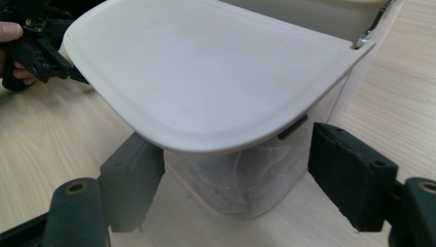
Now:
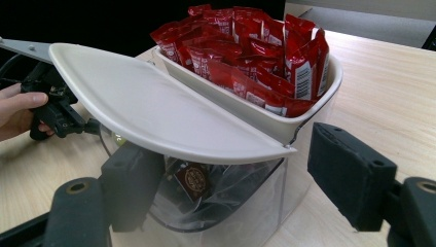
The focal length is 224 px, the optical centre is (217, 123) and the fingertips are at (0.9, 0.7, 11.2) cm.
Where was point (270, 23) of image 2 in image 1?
out of view
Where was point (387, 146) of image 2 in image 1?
[415, 94]
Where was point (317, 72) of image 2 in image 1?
out of view
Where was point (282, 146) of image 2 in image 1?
[351, 48]
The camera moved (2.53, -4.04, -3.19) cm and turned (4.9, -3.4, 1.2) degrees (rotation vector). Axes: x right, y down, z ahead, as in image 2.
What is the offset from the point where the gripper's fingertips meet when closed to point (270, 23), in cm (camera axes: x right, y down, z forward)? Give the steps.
Same point in image 1: out of view, so can't triangulate
Estimated depth ≈ 16.1 cm
Right of the camera = (x - centre x) · depth / focal length = (270 - 217) · 16.1 / 224 = 3.8 cm
Down from the camera = (y - centre y) · depth / focal length = (23 - 123) · 16.1 / 224 = -7.2 cm
Offset = (right, down, depth) - fingertips = (3.8, -7.2, 16.1) - (0.9, 0.7, 11.2) = (2.9, -7.9, 4.9) cm
Between the fingers? no
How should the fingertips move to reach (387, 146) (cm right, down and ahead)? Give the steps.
Same point in image 1: (415, 94)
Lens distortion: small
With the camera's turn undone = (415, 94) rotated by (-4.9, 3.4, -1.2) degrees = (438, 108)
Disparity in x = 438 - 387 = 51 px
Pixels from centre = 438 - 217 = 221 px
Depth = (focal length · move right - pixels from centre · move ahead) / disparity = (224 · 2.53 - 221 · (-3.19)) / 51 = (566.72 - (-704.99)) / 51 = 1271.71 / 51 = 24.9 cm
Right of the camera = (x - centre x) · depth / focal length = (387 - 217) · 24.9 / 224 = 18.9 cm
Down from the camera = (y - centre y) · depth / focal length = (146 - 123) · 24.9 / 224 = 2.6 cm
Offset = (right, down, depth) - fingertips = (18.9, 2.6, 24.9) - (0.9, 0.7, 11.2) = (18.0, 1.9, 13.7) cm
Between the fingers? no
